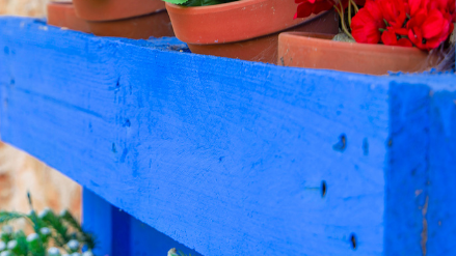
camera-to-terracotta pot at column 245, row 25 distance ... 0.929 m.
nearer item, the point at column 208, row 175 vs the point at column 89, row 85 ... The point at column 208, row 175.
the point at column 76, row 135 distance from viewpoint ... 1.160 m.
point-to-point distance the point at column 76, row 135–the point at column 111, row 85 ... 0.108 m.
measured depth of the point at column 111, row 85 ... 1.076 m.
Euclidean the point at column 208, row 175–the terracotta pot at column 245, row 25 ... 0.126 m.
